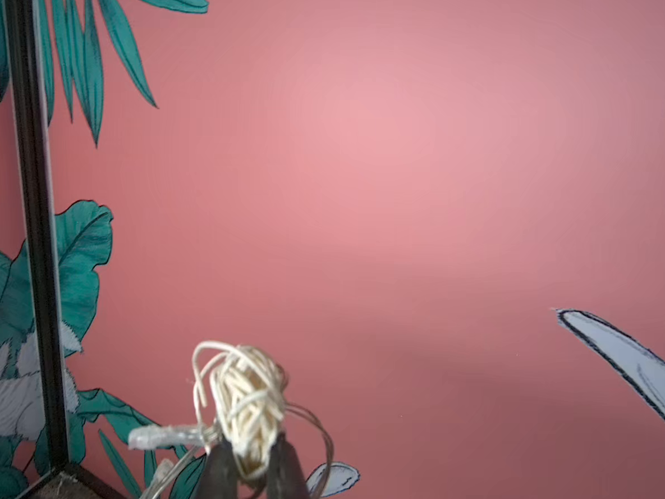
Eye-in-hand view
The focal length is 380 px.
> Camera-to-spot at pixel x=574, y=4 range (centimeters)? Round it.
39 centimeters
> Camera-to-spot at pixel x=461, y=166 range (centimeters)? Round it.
44 centimeters
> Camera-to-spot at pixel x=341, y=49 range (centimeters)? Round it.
44 centimeters
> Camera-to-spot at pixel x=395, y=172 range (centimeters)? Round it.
45 centimeters
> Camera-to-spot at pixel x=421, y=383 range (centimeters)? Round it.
49 centimeters
